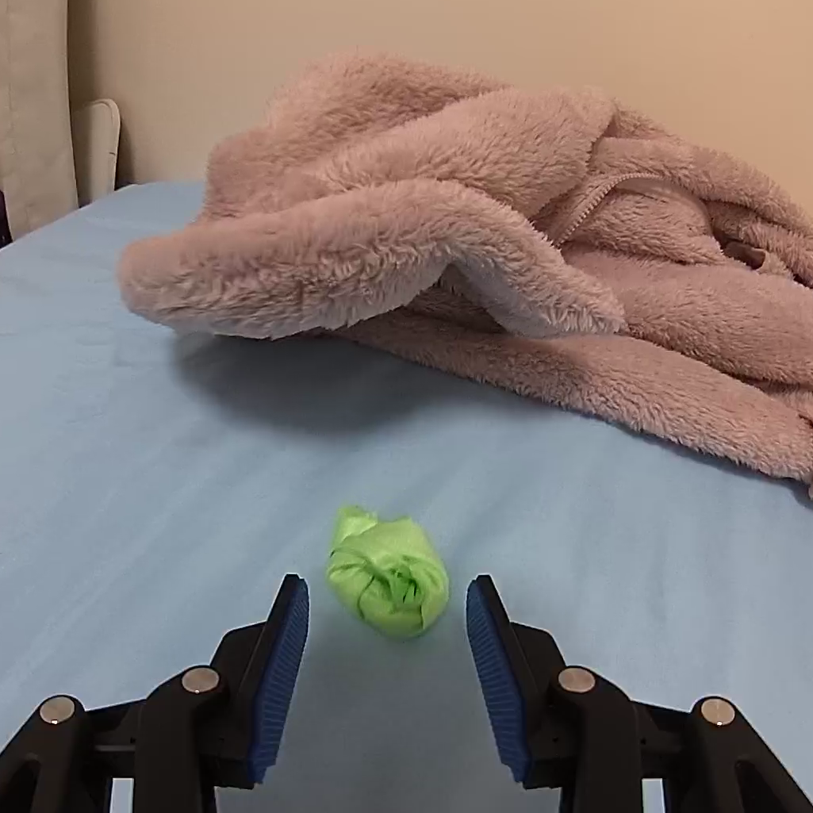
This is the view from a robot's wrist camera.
Prompt: Is the pink fluffy garment nearer to the camera than the sheet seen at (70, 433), or the other way round?
Response: The pink fluffy garment.

Prompt: Not the length, the width: how wide is the small green crumpled wad?
Response: 4.2 centimetres.

Prompt: Tell me the distance between the camera and the small green crumpled wad.
Response: 15.5 centimetres.

